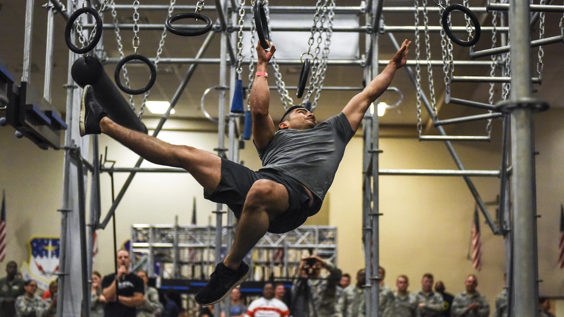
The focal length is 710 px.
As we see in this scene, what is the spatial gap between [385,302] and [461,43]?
5576mm

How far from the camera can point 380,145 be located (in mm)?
15938

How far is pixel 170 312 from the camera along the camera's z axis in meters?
9.60

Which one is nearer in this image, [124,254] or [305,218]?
[305,218]

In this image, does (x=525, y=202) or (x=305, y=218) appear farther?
(x=305, y=218)

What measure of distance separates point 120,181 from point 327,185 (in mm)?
12510

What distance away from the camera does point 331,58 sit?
23.5ft

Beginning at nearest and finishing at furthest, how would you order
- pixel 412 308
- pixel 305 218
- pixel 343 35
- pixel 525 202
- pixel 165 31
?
pixel 525 202 → pixel 305 218 → pixel 165 31 → pixel 343 35 → pixel 412 308

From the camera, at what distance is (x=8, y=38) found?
1109cm

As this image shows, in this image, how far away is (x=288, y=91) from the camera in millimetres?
11219

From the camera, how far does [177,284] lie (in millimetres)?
10359

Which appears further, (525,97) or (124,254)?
(124,254)

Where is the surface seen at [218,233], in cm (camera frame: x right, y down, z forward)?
(-52, 61, 581)

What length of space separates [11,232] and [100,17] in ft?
40.7

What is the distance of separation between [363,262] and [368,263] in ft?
31.1

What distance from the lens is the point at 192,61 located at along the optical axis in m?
6.29

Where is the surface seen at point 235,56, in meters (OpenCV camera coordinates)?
(-0.45, -0.98, 6.85)

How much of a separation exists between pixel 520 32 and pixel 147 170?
433 cm

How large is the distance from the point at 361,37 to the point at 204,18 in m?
6.69

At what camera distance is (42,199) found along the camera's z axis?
51.1ft

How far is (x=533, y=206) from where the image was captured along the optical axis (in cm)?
235

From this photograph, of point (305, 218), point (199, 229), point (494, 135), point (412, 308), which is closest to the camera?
point (305, 218)

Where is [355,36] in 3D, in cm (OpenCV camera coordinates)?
(74, -124, 722)
